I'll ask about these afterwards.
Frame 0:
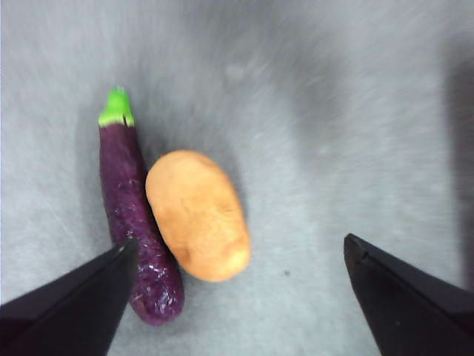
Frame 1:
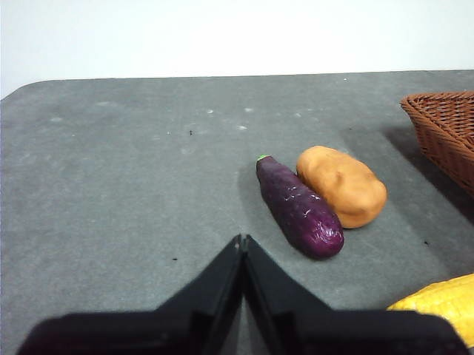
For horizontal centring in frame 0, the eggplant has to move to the right.
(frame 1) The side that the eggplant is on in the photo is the right.
